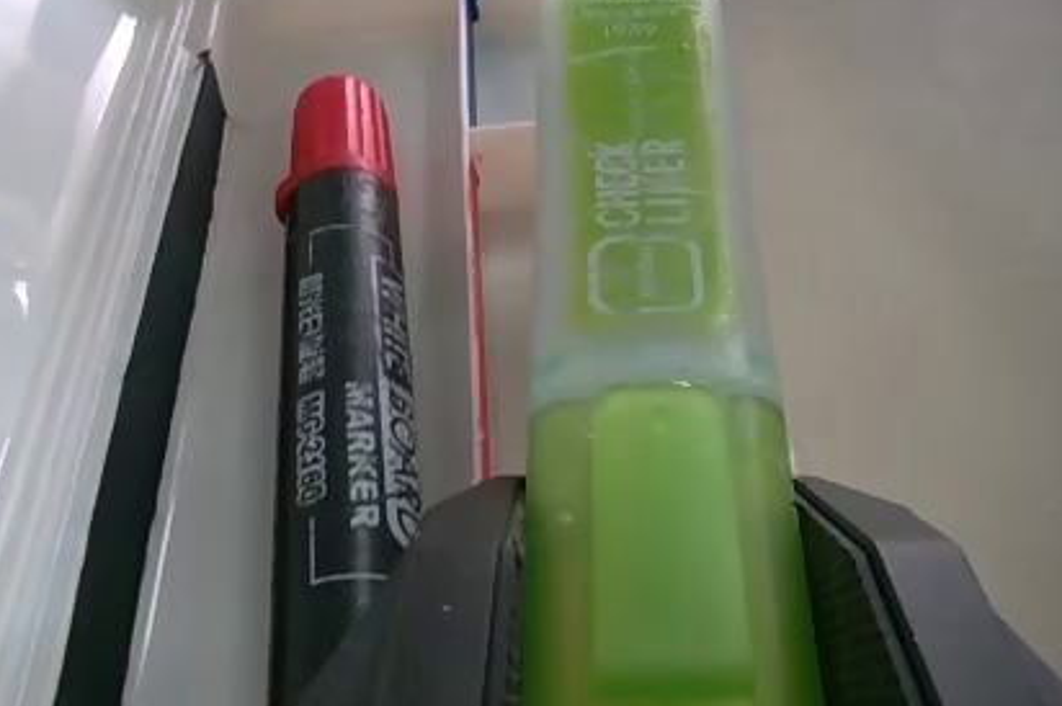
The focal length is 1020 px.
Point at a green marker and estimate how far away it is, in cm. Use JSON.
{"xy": [671, 663], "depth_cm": 7.9}
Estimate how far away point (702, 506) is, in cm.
8.7
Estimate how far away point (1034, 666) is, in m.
0.07
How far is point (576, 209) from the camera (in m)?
0.11
